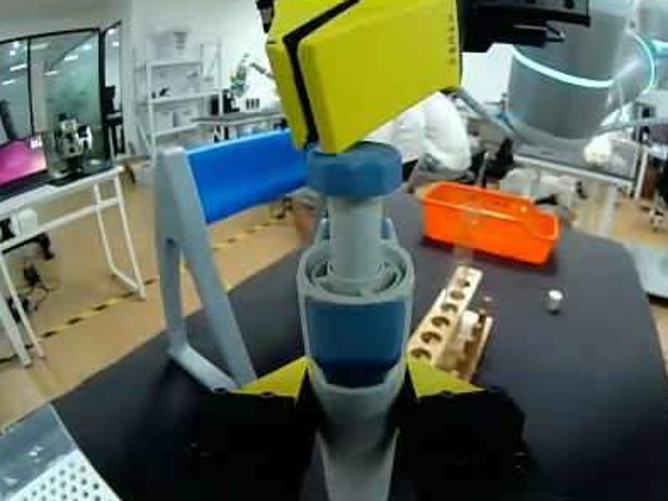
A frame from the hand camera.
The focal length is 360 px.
Give an estimate of the distance between pixel <498, 55> and pixel <362, 367>. Give it in m. Just the number. -> 5.40
The pipette at <354, 292> or pixel <617, 252>: which one is nearer the camera? -> pipette at <354, 292>
Pixel <611, 206> closer than 3.3 meters to the lens? Reply YES or NO. -> YES
From this vantage point, how far off is pixel <220, 36> in m? Just the number. -> 4.43
Which is closer to the camera if you compare pixel <362, 367> and pixel <150, 151>? -> pixel <362, 367>
Would you say pixel <498, 55> lies more than 7.9 meters from where the camera is? Reply YES or NO. -> NO
